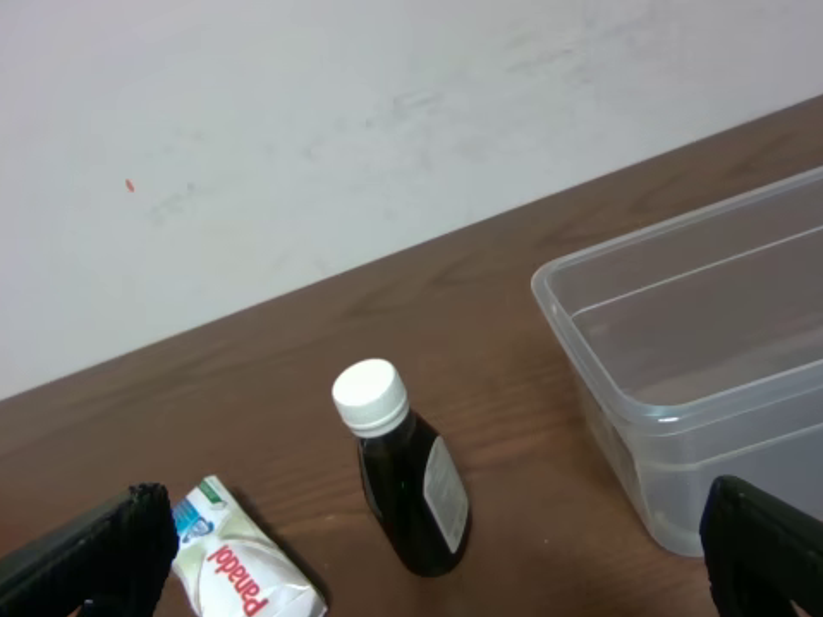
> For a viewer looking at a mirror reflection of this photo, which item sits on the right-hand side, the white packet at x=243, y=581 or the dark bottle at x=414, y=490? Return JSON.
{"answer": "the white packet"}
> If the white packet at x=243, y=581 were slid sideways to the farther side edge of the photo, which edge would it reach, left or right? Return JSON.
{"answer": "right"}
